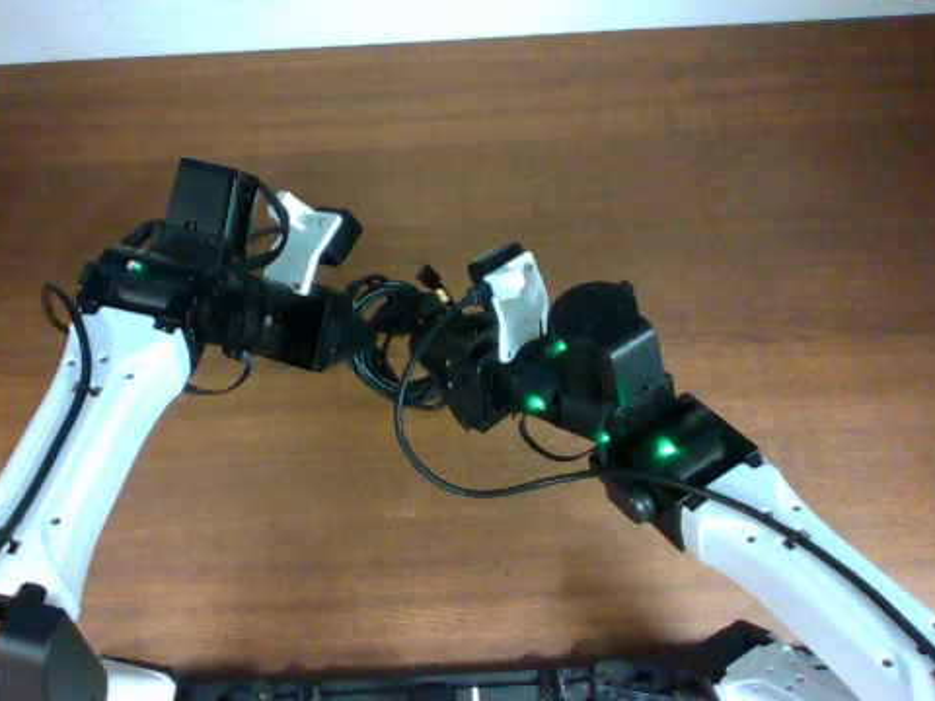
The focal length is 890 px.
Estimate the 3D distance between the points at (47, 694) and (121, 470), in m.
0.128
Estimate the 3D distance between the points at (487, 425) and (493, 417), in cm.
0.8
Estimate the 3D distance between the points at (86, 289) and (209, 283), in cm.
7.4
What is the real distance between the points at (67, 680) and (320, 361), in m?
0.303
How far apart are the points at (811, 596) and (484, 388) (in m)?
0.265
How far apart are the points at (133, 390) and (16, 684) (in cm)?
16.0
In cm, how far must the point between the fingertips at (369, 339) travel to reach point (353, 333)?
1.6
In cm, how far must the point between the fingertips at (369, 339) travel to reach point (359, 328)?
2.6
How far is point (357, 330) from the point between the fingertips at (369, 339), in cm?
2.6
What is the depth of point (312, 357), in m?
0.670
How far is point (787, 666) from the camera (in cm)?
64.3
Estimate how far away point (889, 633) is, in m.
0.457
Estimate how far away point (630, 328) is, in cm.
56.1
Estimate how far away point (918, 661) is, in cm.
44.4
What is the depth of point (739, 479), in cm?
54.3
